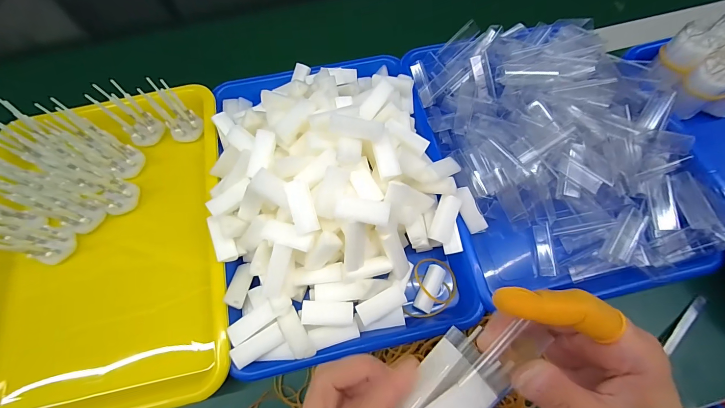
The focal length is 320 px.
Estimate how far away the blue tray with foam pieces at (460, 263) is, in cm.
31.0
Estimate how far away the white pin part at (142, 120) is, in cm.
35.4
